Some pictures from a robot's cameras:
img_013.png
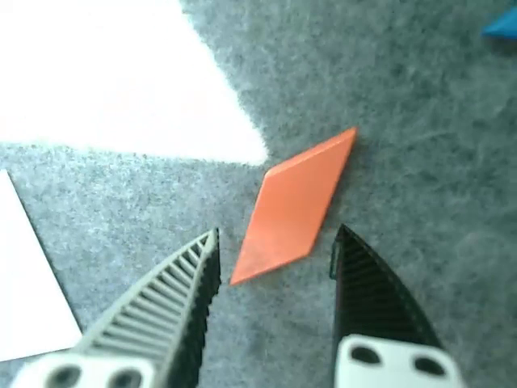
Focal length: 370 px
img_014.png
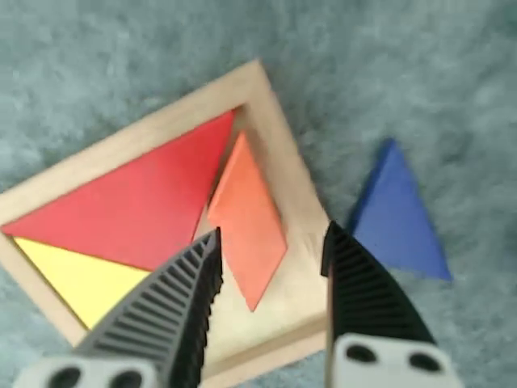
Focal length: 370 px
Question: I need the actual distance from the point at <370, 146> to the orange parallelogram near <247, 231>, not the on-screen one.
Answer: about 2.2 in

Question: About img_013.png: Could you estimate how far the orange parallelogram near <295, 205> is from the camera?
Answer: about 4.9 in

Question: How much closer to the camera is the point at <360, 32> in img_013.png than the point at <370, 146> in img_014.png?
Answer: 1.0 in

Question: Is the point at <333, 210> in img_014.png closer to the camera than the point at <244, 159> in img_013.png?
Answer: no

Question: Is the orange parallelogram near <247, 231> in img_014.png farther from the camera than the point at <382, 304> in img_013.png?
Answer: yes

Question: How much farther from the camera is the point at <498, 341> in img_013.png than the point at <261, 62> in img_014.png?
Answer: 1.0 in

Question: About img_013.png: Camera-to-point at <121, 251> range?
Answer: about 5.4 in

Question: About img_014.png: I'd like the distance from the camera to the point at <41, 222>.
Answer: about 5.2 in

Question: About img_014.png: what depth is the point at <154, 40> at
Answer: about 4.6 in

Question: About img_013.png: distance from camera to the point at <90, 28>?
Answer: about 4.3 in

